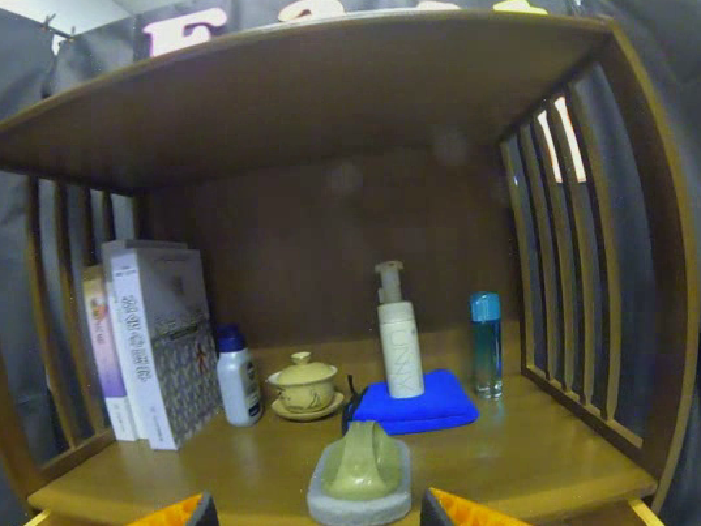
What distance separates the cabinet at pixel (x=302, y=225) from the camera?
23.4 in
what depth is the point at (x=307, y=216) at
23.4 in
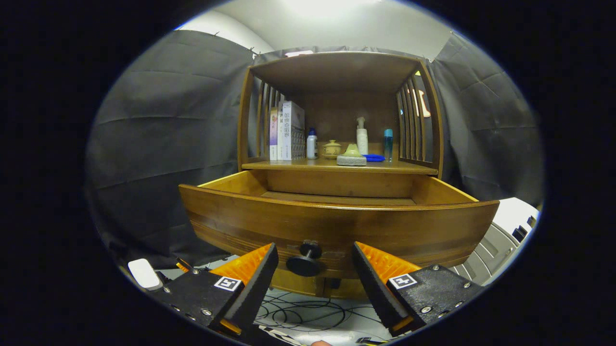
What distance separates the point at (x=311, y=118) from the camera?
27.5 in
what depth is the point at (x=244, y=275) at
3.3 in
